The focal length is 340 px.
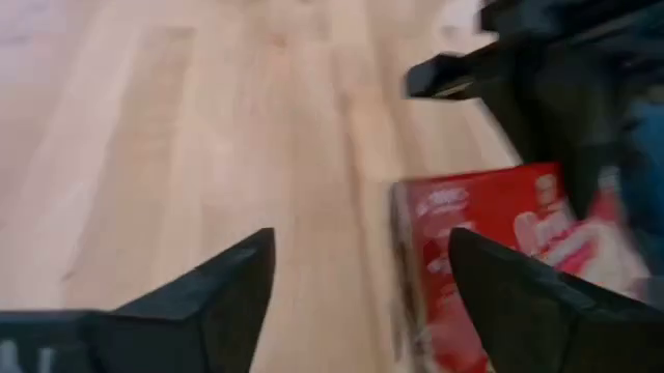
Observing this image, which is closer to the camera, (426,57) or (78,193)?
(78,193)

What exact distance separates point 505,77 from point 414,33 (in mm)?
274

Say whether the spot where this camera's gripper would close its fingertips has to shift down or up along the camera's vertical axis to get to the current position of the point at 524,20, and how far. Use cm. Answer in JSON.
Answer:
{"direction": "up", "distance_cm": 9.1}

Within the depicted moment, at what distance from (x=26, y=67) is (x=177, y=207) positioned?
0.198 m

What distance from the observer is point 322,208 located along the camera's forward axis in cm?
25.9

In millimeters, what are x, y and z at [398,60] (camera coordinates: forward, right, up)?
(365, 70, 141)

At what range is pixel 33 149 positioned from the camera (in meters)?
0.249

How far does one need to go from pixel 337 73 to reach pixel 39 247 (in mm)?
279

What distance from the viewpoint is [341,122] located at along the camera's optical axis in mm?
307

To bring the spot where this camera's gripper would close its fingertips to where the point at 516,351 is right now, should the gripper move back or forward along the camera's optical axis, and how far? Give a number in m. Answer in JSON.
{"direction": "back", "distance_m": 0.034}

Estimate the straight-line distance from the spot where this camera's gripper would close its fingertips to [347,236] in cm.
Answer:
14.2

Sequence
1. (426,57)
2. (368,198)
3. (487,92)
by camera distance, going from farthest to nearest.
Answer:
(426,57) > (368,198) > (487,92)

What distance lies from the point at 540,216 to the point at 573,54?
0.070 meters

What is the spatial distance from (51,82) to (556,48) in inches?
14.41

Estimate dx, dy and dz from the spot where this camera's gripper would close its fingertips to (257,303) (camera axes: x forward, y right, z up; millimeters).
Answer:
(-22, -30, -11)

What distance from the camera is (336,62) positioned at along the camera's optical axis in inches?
13.70

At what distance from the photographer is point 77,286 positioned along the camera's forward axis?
0.207 metres

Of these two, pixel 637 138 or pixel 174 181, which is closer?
pixel 174 181

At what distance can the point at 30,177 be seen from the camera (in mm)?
238

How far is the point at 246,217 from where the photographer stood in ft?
0.811

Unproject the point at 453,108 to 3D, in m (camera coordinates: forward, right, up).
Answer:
(0.339, 0.121, 0.083)

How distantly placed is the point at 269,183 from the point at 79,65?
209mm

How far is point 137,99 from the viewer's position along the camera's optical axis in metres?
0.287

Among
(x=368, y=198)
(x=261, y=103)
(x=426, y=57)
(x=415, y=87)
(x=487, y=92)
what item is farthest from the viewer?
(x=426, y=57)

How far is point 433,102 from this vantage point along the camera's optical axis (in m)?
0.339

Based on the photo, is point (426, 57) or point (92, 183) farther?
point (426, 57)

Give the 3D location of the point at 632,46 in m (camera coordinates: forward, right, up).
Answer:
(0.138, 0.124, 0.060)
